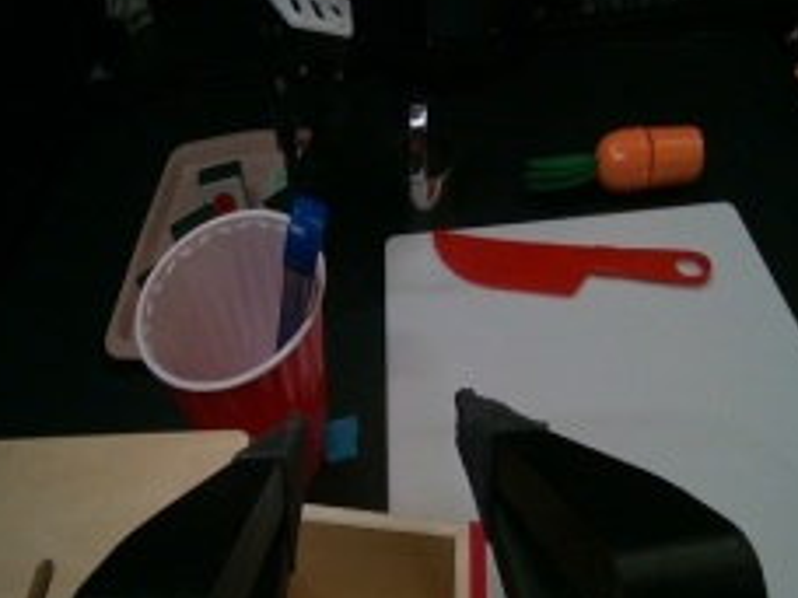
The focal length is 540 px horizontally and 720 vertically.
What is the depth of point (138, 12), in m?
0.716
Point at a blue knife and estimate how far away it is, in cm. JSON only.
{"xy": [295, 253], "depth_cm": 19.9}
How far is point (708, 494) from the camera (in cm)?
28.9
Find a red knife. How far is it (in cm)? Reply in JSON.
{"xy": [572, 267], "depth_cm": 38.5}
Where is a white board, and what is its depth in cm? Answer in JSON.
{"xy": [621, 379], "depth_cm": 33.3}
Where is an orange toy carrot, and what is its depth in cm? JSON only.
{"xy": [642, 155], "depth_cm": 40.1}
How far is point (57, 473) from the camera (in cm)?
22.6
